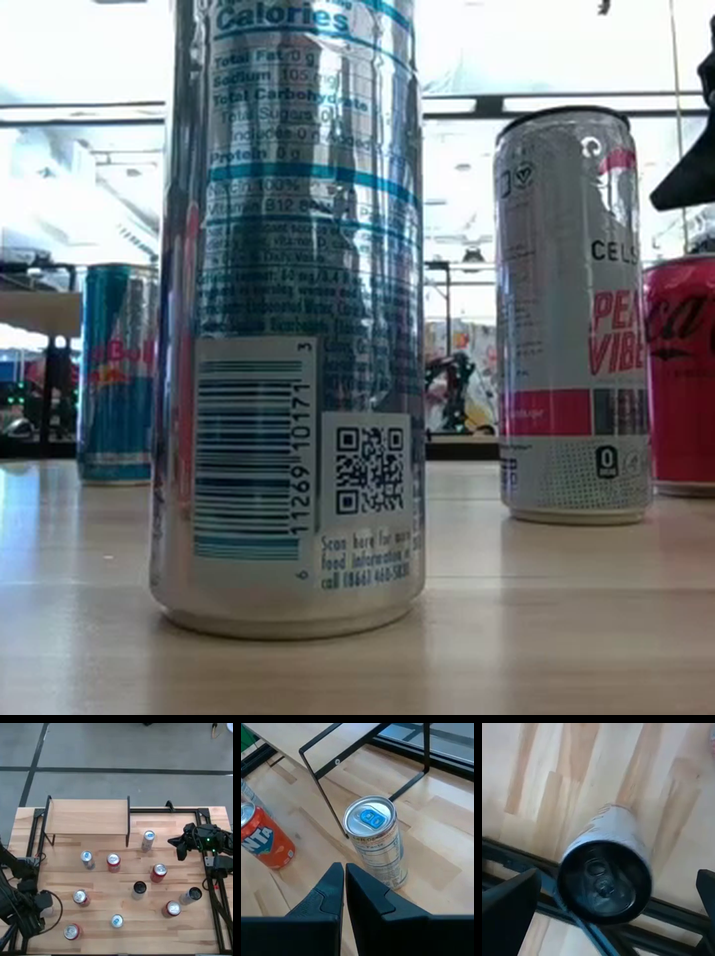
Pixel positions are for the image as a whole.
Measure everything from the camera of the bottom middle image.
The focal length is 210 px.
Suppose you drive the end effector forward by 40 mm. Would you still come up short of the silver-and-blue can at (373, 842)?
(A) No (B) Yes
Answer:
(B)
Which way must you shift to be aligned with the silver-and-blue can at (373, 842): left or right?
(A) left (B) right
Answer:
(B)
